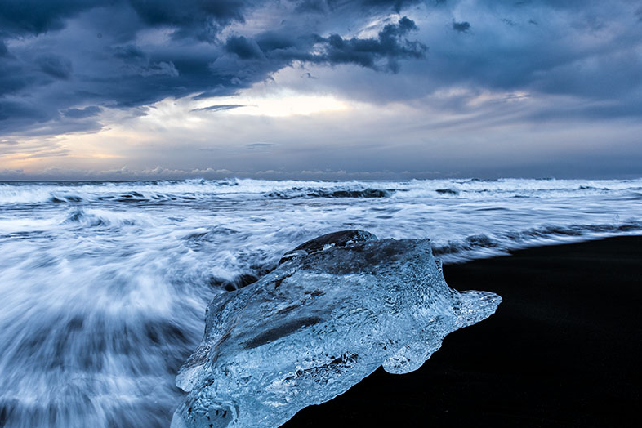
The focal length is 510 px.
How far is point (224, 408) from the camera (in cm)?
117.9
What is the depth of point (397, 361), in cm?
145.8
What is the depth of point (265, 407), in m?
1.213
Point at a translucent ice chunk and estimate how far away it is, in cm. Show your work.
Location: (314, 333)
Opposite edges: (173, 416), (441, 271)
Apparent size = √((441 − 173)² + (416 − 271)²) = 305 px
Actual size ≈ 85.0 cm
Depth = focal length × actual size / apparent size = 510 × 85.0 / 305 = 142.1 cm
